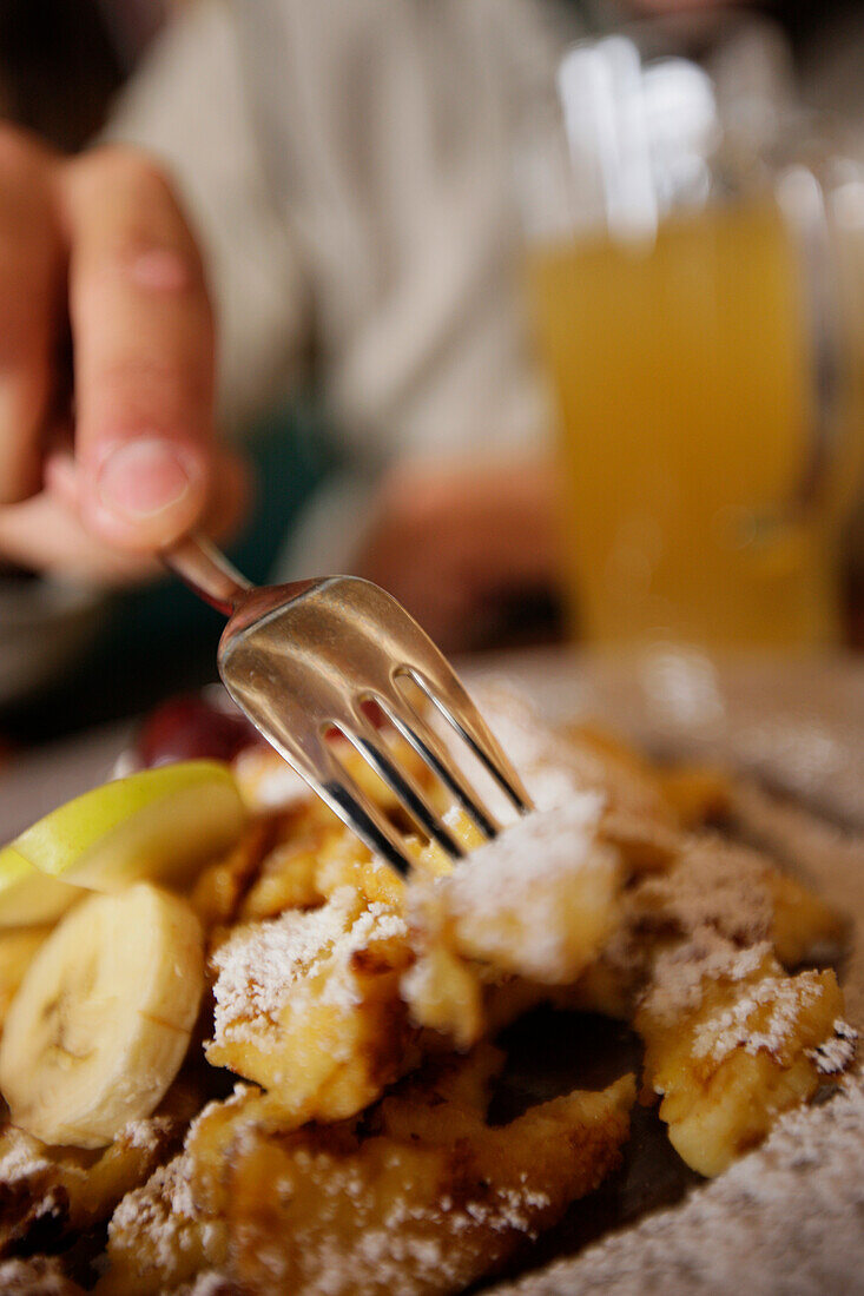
(1) Which object, the orange juice or the red grape, has the longer longest side?
Solution: orange juice
(2) The orange juice width, in metres? Number only.
Solution: 0.066
(3) How long would a straight line from the orange juice at pixel <685, 430> to the red grape at pixel <191, 733> be, in metres? Number only.
Solution: 0.170
(4) Jaw opening for the metal fork at pixel <332, 685>, in metres? Number only.
Solution: 0.025
(5) Is the metal fork at pixel <332, 685> nearer the camera than the red grape, or is it the reverse?
Solution: metal fork
